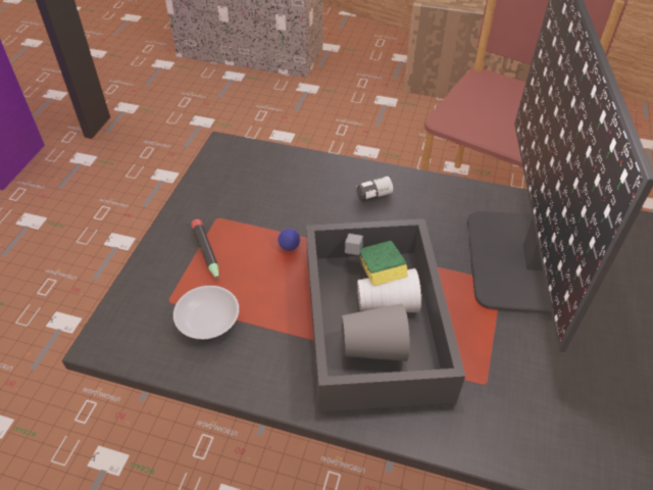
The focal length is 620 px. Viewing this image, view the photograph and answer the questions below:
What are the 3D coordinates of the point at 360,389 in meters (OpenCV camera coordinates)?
(0.047, 0.198, 0.857)

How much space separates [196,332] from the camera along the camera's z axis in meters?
0.98

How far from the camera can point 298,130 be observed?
277.5 cm

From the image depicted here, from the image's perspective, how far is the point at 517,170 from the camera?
102.15 inches

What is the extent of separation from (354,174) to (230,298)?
388mm

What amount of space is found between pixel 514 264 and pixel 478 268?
64mm

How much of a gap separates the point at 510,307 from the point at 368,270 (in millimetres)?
242

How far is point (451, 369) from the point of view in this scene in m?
0.86

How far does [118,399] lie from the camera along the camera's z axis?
188.6cm

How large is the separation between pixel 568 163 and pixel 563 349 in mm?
250

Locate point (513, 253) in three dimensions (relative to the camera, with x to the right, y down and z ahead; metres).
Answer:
(0.324, 0.015, 1.087)

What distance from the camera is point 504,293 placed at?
102.9cm

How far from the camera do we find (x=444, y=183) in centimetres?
122.4

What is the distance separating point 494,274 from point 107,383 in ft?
4.43

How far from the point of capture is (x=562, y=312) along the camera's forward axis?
0.84 m

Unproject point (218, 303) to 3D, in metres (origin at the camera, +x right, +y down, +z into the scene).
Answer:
(-0.176, 0.096, 1.017)

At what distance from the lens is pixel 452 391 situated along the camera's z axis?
88.1cm

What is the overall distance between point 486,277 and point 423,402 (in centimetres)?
26.3
